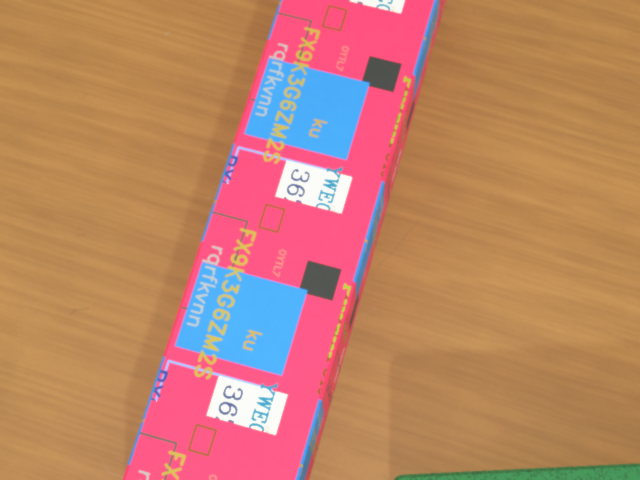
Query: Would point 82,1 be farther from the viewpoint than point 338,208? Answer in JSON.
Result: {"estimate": true}
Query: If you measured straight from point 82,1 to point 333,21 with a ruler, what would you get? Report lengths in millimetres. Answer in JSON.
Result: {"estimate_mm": 94}
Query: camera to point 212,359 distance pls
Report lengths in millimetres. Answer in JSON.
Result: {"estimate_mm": 345}
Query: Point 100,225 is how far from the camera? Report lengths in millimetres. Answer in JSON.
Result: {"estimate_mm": 395}
